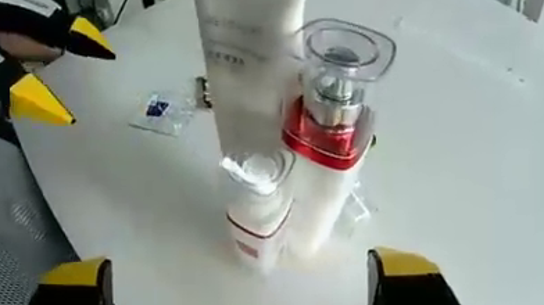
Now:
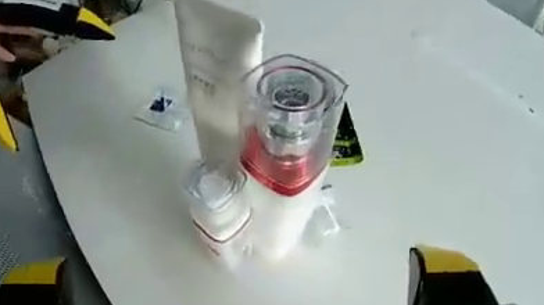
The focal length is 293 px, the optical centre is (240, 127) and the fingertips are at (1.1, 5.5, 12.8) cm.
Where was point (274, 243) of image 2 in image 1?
[314, 232]
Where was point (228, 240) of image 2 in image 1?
[273, 234]
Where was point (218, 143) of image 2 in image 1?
[248, 128]
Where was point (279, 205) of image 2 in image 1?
[330, 182]
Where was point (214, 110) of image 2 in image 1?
[243, 88]
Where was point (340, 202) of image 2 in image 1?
[365, 186]
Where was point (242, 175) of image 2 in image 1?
[289, 153]
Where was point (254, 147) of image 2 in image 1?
[299, 120]
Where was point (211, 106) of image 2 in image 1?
[240, 84]
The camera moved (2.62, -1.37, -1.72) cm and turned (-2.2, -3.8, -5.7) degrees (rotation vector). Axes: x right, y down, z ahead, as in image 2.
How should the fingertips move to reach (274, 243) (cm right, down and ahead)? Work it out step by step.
Same point in image 1: (314, 232)
Lens distortion: small
Without the rotation = (314, 232) rotated by (2.2, 3.8, 5.7) degrees = (323, 229)
Disparity in x = 323 − 274 = 49 px
Pixels from centre = 323 − 240 = 83 px
Depth = (focal length × move right − pixels from centre × move ahead) / disparity = (293 × 2.62 − 83 × (-1.72)) / 49 = (767.66 − (-142.76)) / 49 = 910.42 / 49 = 18.6 cm
Right of the camera ≈ 2.3 cm
Down from the camera ≈ 7.8 cm
From the fingertips = (right, down, depth) − fingertips = (2.3, 7.8, 18.6) − (1.1, 5.5, 12.8) = (1.2, 2.3, 5.8) cm
Would closing now pinch that exact spot? no
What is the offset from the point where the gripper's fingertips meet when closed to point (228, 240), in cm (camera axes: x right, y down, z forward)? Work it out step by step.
Same point in image 1: (273, 234)
Lens distortion: small
Without the rotation = (273, 234) rotated by (2.2, 3.8, 5.7) degrees = (282, 226)
Disparity in x = 282 − 228 = 54 px
Pixels from centre = 282 − 240 = 42 px
Depth = (focal length × move right − pixels from centre × move ahead) / disparity = (293 × 2.62 − 42 × (-1.72)) / 54 = (767.66 − (-72.24)) / 54 = 839.9 / 54 = 15.6 cm
Right of the camera ≈ -0.7 cm
Down from the camera ≈ 6.4 cm
From the fingertips = (right, down, depth) − fingertips = (-0.7, 6.4, 15.6) − (1.1, 5.5, 12.8) = (-1.8, 0.9, 2.8) cm
Would closing now pinch that exact spot? no
